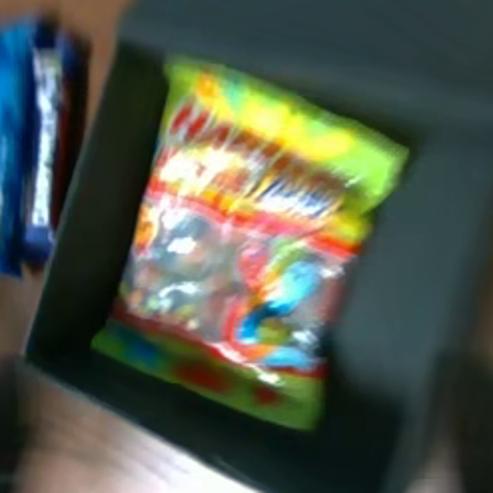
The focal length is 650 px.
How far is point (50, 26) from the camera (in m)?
0.450
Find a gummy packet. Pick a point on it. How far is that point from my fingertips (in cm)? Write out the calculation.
Where the fingertips would meet: at (226, 402), depth ≈ 9.5 cm
Gummy packet: at (276, 174), depth ≈ 34.6 cm
Ahead = object depth - fingertip depth = 34.6 - 9.5 = 25.1 cm
Right of the fingertips ≈ 2.6 cm
Down from the fingertips ≈ -2.9 cm
Straight-line distance = sqrt(ahead^2 + right^2 + down^2) = sqrt(25.1^2 + 2.6^2 + (-2.9)^2) = 25.4 cm
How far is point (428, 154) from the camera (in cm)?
34.2
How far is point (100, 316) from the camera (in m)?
0.386
